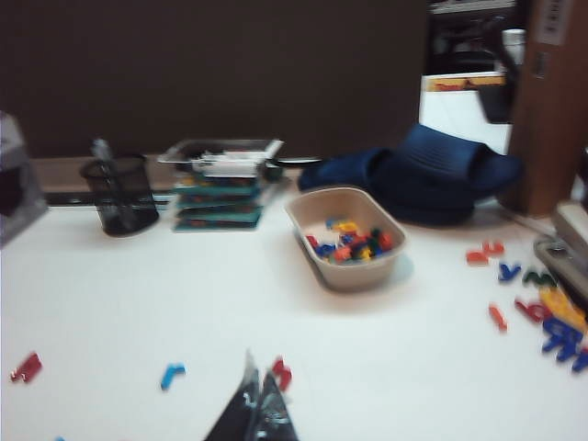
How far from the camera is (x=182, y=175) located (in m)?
0.670

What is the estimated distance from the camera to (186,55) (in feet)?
2.282

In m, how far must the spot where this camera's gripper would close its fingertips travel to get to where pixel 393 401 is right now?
0.280

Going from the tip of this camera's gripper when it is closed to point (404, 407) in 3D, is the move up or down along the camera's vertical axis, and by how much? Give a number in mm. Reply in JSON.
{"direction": "down", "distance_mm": 112}

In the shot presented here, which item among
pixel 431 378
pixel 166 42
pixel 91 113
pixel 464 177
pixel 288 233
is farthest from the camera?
pixel 91 113

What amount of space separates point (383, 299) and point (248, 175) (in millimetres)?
291

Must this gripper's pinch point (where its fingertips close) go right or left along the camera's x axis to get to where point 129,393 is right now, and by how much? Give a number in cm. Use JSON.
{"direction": "left", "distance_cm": 14.1}

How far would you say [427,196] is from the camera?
543 millimetres

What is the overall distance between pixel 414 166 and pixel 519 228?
0.517 ft

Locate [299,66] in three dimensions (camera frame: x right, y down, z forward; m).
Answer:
(0.000, -0.250, 0.687)

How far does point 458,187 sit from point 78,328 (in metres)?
0.469

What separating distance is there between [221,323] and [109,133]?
1.718 feet

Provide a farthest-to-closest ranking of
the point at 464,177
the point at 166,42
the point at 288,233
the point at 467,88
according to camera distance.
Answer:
the point at 467,88 → the point at 166,42 → the point at 288,233 → the point at 464,177

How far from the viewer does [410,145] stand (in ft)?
1.793

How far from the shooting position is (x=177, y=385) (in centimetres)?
37.4

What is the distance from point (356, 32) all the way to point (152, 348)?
0.535 meters

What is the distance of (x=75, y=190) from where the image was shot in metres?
0.795

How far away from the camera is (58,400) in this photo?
0.372 m

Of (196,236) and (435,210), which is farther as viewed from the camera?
(196,236)

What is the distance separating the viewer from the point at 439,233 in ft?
1.803

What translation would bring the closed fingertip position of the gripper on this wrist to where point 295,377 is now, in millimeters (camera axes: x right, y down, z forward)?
(5, 102, 273)

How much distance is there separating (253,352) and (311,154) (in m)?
0.449

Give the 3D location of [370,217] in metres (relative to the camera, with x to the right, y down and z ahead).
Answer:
(0.094, -0.002, 0.546)

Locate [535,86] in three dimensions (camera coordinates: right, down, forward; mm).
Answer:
(282, -158, 502)

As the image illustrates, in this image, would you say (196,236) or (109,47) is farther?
(109,47)

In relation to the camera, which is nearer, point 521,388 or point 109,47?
point 521,388

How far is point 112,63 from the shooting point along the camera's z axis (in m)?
0.720
